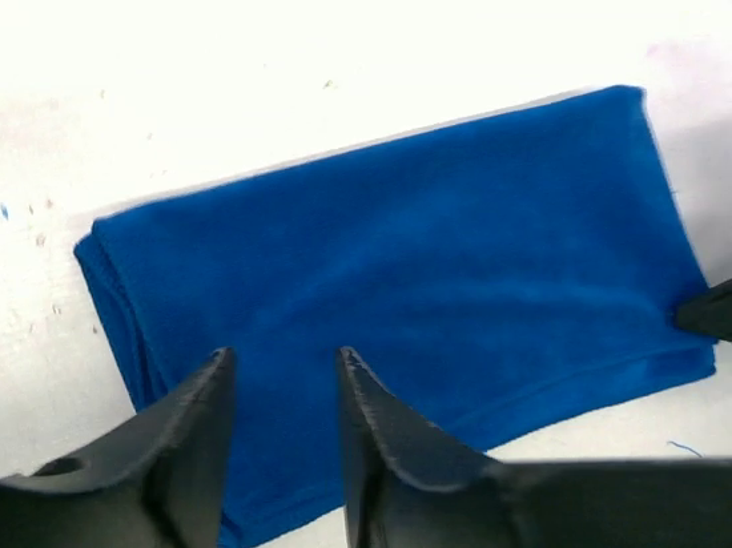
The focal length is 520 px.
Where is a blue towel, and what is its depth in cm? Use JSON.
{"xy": [502, 262], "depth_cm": 26.0}
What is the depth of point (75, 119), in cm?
23.4
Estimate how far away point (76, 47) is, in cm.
23.7
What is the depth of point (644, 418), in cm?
28.3
